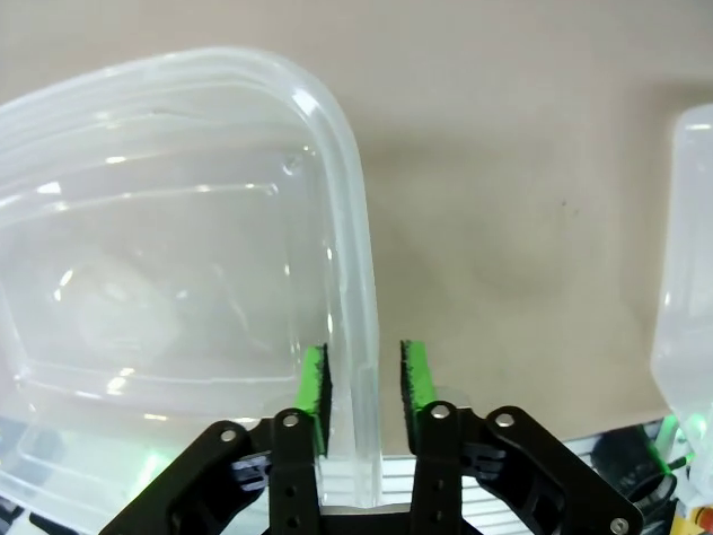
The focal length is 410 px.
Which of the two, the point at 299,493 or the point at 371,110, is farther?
the point at 371,110

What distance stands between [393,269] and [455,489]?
0.425 ft

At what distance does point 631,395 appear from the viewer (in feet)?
0.71

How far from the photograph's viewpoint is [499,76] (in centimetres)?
16.5

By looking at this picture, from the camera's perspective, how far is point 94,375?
0.784 feet

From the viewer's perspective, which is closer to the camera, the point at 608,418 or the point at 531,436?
the point at 531,436

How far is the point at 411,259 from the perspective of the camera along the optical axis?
0.647 ft

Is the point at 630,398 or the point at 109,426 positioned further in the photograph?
the point at 109,426

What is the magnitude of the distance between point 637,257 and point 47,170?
1.129ft

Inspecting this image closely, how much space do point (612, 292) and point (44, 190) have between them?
0.34 meters

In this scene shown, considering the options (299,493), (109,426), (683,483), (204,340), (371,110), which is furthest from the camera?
(683,483)

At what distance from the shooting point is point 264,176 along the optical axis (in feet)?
0.62

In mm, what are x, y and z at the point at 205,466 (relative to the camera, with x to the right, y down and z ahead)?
(-36, 48, 86)

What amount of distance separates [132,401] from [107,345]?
4.4 cm

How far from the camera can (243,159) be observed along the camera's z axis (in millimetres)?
186

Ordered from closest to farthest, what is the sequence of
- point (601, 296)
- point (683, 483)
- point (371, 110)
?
point (371, 110)
point (601, 296)
point (683, 483)

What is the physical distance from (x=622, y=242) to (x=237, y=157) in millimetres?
201

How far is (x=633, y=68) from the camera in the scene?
15.5 cm

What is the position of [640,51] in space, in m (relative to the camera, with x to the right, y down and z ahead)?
(0.144, -0.111, 0.151)

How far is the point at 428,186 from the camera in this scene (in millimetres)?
185

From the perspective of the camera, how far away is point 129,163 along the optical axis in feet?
0.62

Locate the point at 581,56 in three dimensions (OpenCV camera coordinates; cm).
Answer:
(10.7, -10.1, 15.7)

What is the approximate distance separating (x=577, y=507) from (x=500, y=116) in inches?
6.28
